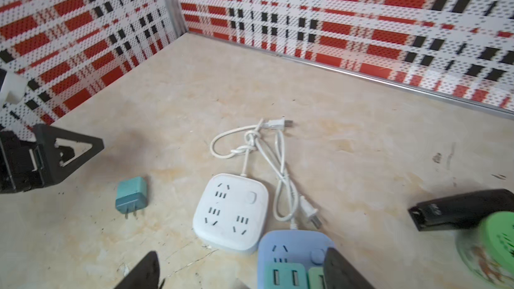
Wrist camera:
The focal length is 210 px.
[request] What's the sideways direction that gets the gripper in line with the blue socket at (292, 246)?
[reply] right
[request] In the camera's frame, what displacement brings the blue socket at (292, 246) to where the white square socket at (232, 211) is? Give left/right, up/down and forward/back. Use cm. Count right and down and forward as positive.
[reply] -7.6, -3.0, 3.4
